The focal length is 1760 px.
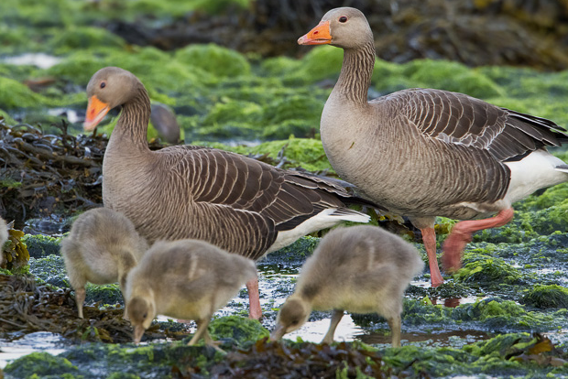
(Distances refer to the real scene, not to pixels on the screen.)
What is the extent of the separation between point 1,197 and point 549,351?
7870 mm

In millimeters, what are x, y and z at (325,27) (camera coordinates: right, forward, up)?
(381, 16107, 1486)

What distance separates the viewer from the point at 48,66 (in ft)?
111

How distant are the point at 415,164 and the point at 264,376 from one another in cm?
559

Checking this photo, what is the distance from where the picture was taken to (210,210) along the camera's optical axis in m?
13.9

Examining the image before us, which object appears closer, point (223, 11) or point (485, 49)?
point (485, 49)

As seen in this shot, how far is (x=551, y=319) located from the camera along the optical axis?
13.2 meters

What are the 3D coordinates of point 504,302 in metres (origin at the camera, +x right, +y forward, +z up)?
(1.69, 13.51, -0.87)

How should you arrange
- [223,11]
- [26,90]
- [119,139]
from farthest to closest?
[223,11], [26,90], [119,139]

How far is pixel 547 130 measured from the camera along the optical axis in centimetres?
1780

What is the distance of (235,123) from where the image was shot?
1029 inches

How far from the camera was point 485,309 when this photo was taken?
529 inches

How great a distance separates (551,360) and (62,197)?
319 inches

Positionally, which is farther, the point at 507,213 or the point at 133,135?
the point at 507,213

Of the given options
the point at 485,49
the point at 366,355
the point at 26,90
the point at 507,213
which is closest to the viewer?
the point at 366,355

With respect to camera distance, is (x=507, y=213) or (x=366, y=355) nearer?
(x=366, y=355)

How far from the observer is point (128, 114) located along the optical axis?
1431 centimetres

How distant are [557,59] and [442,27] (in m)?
2.80

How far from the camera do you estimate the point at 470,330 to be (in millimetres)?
12996

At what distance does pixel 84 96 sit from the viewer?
2798 centimetres

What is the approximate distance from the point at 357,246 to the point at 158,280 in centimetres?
141

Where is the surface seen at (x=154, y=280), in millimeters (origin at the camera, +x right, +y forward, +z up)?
(-820, 11152, -577)

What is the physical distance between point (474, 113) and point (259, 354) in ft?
21.8
